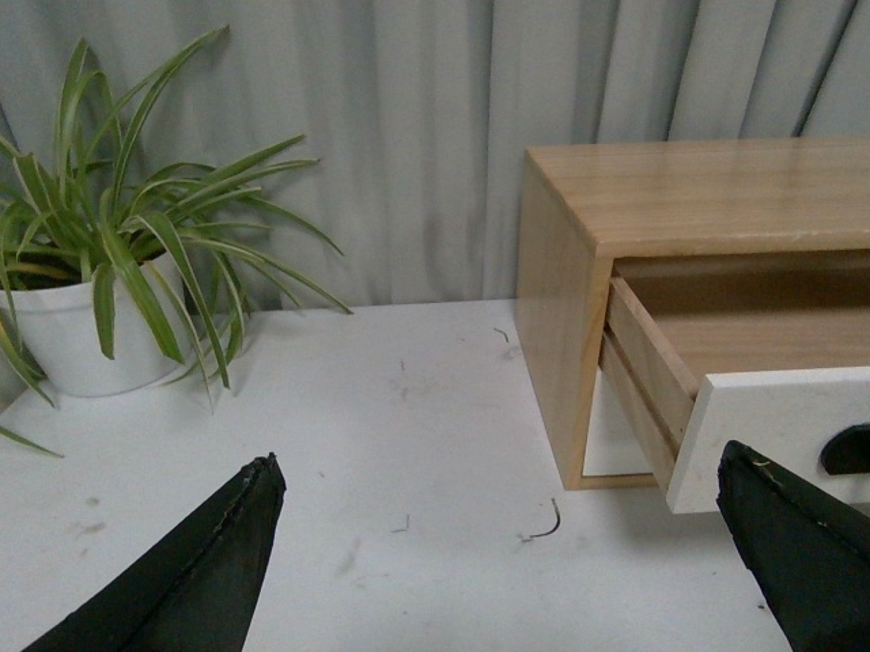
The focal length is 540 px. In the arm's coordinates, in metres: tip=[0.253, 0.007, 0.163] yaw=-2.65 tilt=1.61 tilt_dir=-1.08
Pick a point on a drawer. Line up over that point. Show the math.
Drawer: at (775, 428)
Spot straight below the gripper: below the picture
Error right in the picture ≈ 0.140 m
Error up in the picture ≈ 0.107 m
Picture right, in the arm's axes = (cos(yaw), sin(yaw)) = (cos(-2.65), sin(-2.65)) = (-0.882, -0.472)
Picture up, in the arm's axes = (-sin(yaw), cos(yaw)) = (0.472, -0.882)
Move = error right · picture right + error up · picture up = 0.140 · (-0.882, -0.472) + 0.107 · (0.472, -0.882) = (-0.073, -0.160) m
New position = tip + move = (0.253, 0.007) + (-0.073, -0.160) = (0.180, -0.153) m
Distance to move = √((-0.073)² + (-0.160)²) = 0.176 m
Already lined up (within 0.02 m)? 0.176 ≥ 0.02, so no
